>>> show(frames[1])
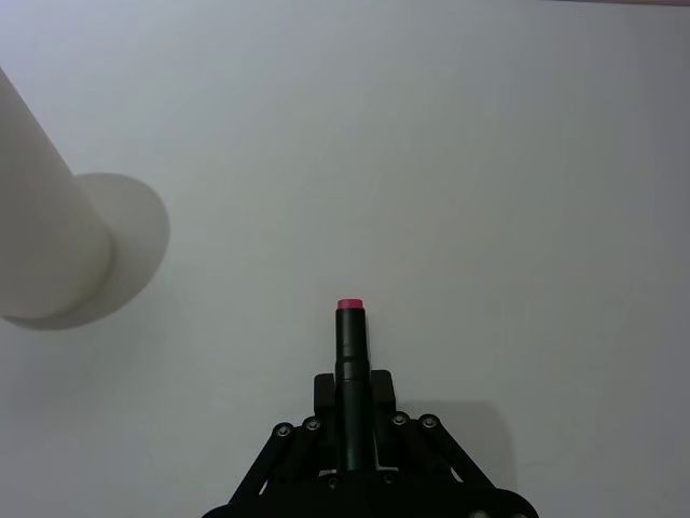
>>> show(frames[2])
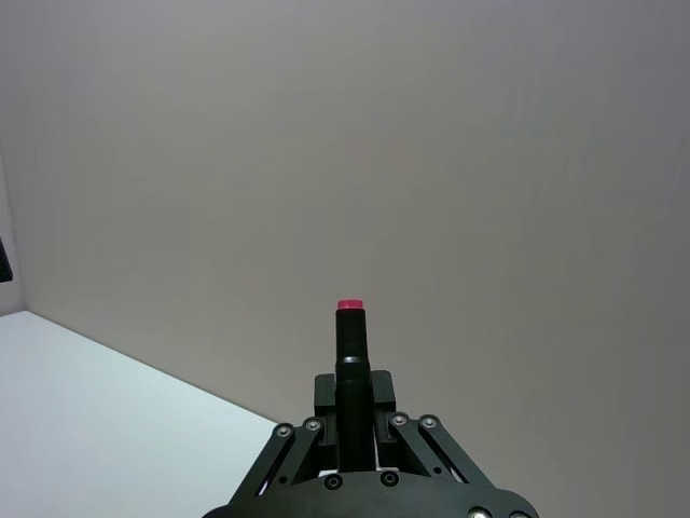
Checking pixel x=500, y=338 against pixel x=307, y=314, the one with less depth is pixel x=500, y=338.
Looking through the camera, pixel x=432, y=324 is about thirty-eight centimetres away.
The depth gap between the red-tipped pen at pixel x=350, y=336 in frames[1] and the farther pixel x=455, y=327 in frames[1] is five centimetres.
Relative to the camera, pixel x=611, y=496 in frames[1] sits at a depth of nineteen centimetres.
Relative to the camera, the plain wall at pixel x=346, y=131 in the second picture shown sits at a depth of thirty-eight centimetres.
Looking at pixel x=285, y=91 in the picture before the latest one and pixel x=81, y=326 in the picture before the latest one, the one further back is pixel x=285, y=91 in the picture before the latest one.
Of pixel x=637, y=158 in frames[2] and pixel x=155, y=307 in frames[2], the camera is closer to pixel x=637, y=158 in frames[2].
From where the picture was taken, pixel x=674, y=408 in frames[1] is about twenty centimetres away.
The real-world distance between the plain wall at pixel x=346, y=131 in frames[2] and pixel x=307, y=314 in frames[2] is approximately nineteen centimetres.
